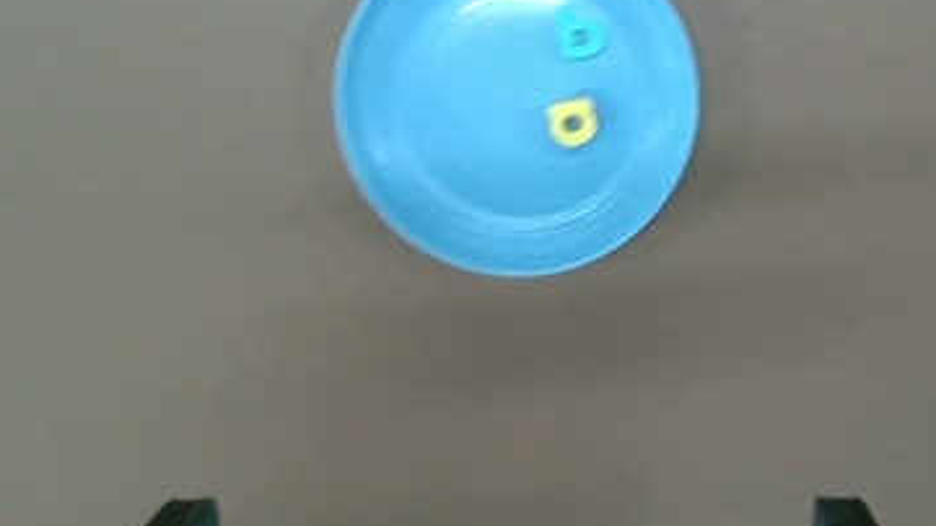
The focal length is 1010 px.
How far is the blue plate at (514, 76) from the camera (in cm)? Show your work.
Real span ~ 19.8 cm
Edges: (335, 98), (698, 98)
Span in pixels = 698 - 335 = 363 px
Depth = focal length * real span / span in pixels = 1010 * 19.8 / 363 = 55.1 cm
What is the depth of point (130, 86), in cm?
57.1
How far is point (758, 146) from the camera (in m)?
0.58
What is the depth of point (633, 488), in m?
0.61
